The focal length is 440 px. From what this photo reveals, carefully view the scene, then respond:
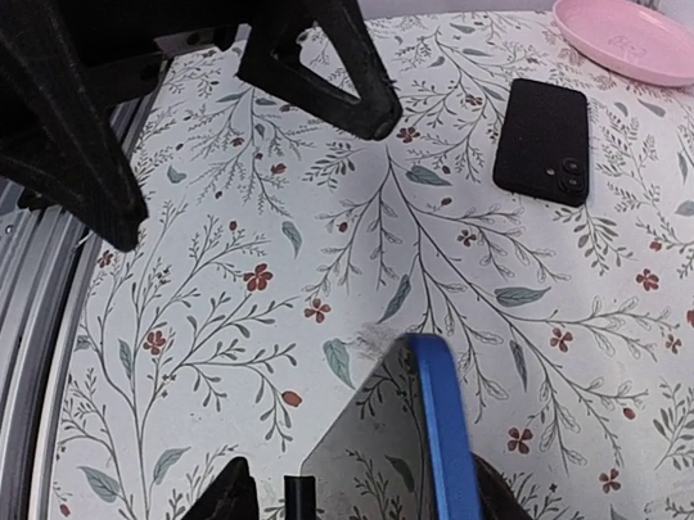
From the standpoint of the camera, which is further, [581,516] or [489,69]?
[489,69]

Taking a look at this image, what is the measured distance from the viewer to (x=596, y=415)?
194mm

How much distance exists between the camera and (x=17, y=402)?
0.23 m

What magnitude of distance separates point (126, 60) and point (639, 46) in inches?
20.67

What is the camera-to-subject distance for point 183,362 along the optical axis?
0.24 m

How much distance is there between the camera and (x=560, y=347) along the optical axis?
8.64 inches

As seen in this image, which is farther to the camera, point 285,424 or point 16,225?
point 16,225

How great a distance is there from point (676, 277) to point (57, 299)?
445mm

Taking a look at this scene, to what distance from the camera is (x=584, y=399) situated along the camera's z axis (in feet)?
0.66

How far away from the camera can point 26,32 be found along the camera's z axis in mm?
62

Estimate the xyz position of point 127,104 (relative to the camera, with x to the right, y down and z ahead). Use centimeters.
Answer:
(-24.1, -17.0, 41.9)

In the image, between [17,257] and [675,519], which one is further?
[17,257]

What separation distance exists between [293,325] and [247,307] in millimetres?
33

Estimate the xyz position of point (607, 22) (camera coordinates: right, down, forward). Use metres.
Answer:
(0.321, -0.291, 0.418)

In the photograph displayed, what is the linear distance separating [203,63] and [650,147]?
0.47 metres

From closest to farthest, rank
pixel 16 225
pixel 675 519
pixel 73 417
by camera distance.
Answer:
pixel 675 519 → pixel 73 417 → pixel 16 225

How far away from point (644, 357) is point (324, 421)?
0.600 feet

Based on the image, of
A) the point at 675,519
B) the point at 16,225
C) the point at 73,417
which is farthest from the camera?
the point at 16,225

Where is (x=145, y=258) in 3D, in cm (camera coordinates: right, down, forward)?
(-14.3, 0.0, 29.0)

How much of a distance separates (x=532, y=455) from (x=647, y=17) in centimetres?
54.2

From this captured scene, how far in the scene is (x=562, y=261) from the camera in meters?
0.25

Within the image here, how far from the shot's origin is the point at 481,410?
0.21 metres

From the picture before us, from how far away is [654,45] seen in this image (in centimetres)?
38.9
